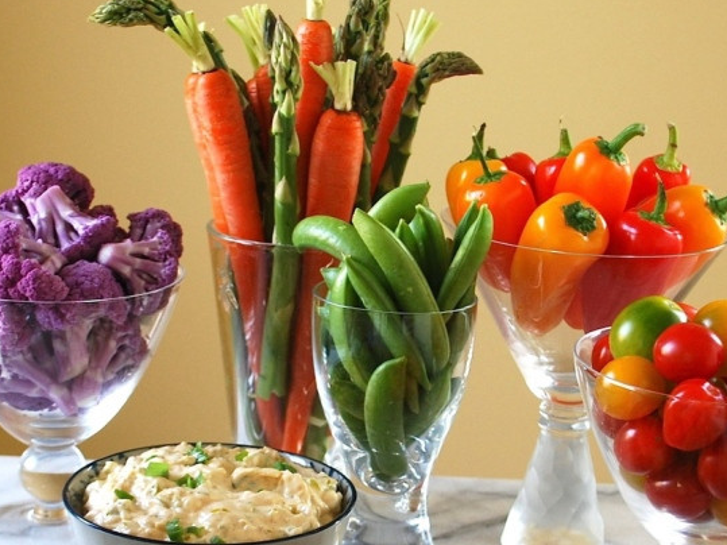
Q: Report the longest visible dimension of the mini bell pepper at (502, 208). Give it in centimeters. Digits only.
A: 7.2
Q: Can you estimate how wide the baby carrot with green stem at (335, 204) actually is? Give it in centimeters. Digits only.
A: 1.9
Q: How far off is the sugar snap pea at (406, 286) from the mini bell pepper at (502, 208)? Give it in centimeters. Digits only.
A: 7.9
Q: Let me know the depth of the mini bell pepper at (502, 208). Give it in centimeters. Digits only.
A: 96.0
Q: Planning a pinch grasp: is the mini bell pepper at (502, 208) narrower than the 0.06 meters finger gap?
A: Yes.
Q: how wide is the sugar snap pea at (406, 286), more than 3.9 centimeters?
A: No.
